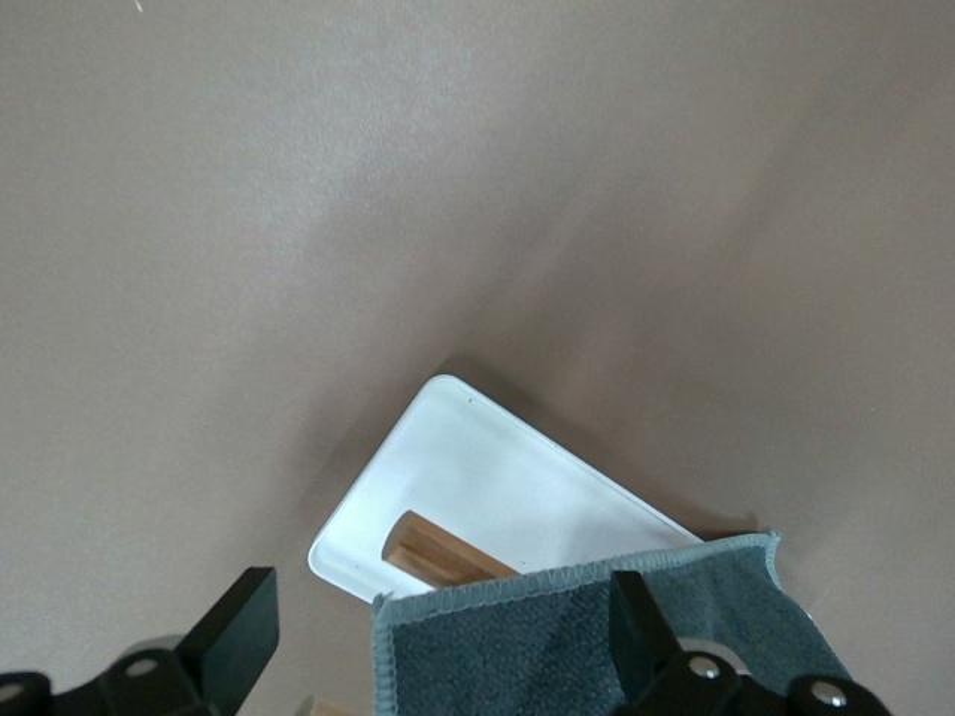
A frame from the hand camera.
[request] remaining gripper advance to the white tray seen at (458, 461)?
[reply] 0.094 m.
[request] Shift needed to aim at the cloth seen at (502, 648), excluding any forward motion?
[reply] Right by 0.015 m; down by 0.009 m.
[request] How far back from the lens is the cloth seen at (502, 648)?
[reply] 0.147 m.
